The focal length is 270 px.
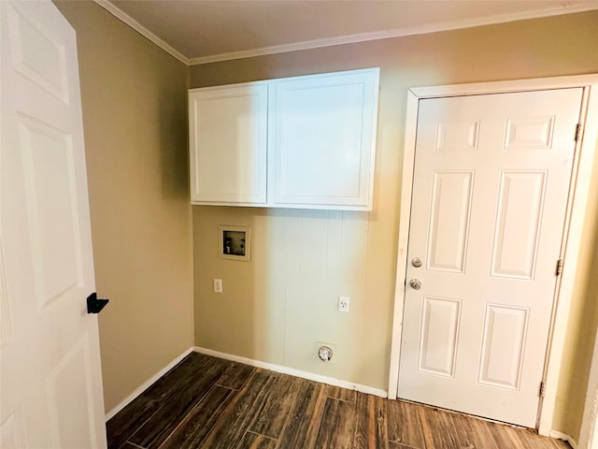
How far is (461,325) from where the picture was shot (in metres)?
1.75

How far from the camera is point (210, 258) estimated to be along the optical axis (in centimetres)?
228

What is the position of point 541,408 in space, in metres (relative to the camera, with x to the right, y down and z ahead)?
(1.48, 1.12, 1.65)

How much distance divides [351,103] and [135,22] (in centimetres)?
141

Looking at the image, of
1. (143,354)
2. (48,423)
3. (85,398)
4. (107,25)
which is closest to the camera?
(48,423)

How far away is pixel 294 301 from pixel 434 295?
3.22 ft

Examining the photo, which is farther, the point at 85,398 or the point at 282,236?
the point at 282,236

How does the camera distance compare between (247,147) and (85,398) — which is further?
(247,147)

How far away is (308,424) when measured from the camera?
169 cm

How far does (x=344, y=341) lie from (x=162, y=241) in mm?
1536

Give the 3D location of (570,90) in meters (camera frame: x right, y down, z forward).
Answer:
(1.46, -0.72, 1.45)

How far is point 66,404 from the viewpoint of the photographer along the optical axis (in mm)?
997

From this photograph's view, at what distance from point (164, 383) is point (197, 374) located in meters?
0.23

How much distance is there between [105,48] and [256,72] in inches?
36.1

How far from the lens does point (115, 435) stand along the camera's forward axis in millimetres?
1576

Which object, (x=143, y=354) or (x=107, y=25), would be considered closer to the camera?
(x=107, y=25)

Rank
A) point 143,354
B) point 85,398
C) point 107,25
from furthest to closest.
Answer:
point 143,354, point 107,25, point 85,398

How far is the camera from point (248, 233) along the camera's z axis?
2.14 m

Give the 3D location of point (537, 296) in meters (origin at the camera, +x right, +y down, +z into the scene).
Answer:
(1.42, 0.43, 1.61)

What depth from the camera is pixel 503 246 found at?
64.2 inches

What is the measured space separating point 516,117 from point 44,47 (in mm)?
2178

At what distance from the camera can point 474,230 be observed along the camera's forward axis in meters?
1.66

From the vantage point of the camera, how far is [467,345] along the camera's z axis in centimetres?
175
